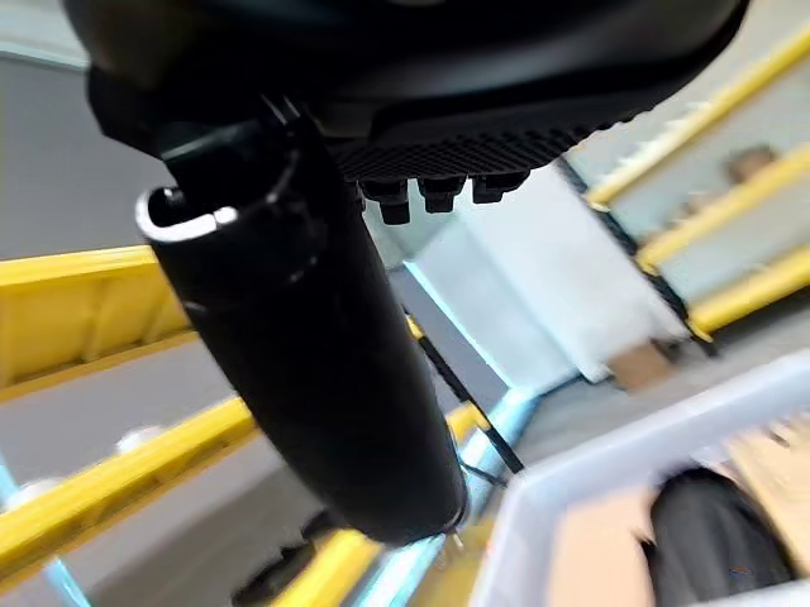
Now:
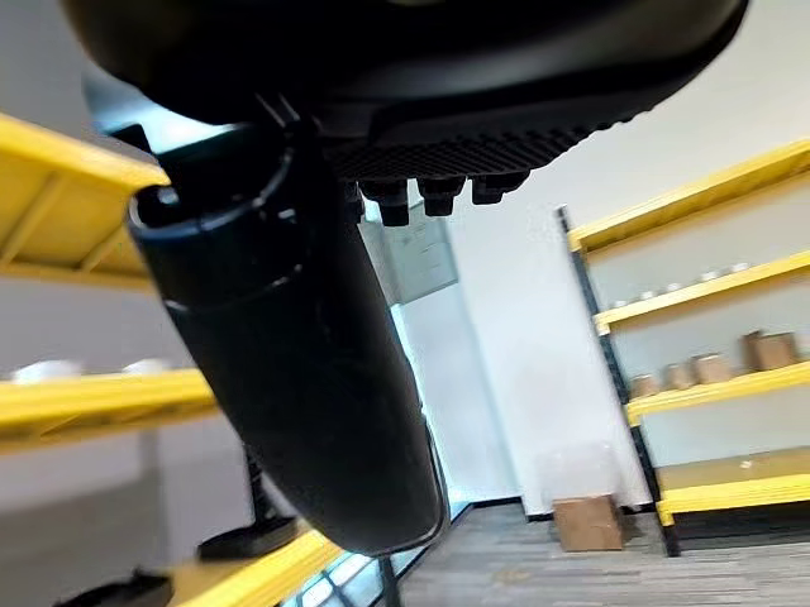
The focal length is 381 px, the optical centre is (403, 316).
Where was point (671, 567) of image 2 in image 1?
[717, 371]
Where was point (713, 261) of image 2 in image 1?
[675, 106]
